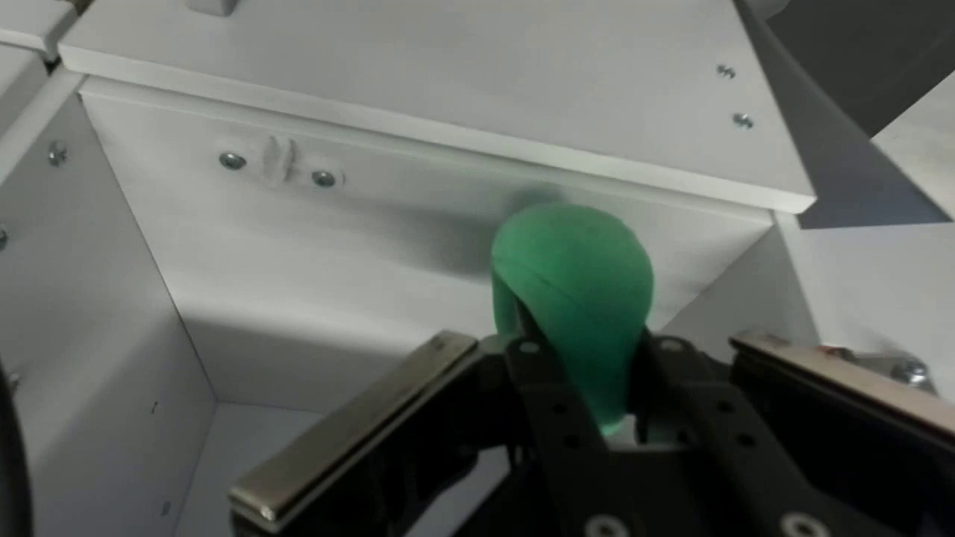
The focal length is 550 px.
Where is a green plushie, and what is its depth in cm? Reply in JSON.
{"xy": [578, 262], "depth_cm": 14.3}
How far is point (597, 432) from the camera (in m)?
0.09
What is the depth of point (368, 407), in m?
0.10
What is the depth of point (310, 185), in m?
0.20
